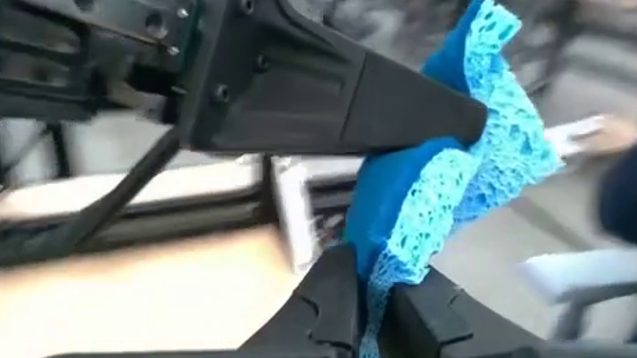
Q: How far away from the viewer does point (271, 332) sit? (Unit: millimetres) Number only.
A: 63
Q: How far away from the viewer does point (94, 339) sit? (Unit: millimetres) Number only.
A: 411
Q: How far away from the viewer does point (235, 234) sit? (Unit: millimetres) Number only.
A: 572
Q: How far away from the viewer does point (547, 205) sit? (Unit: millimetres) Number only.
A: 2370
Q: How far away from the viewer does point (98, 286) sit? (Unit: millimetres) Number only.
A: 470
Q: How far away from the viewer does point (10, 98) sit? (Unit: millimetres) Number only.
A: 95
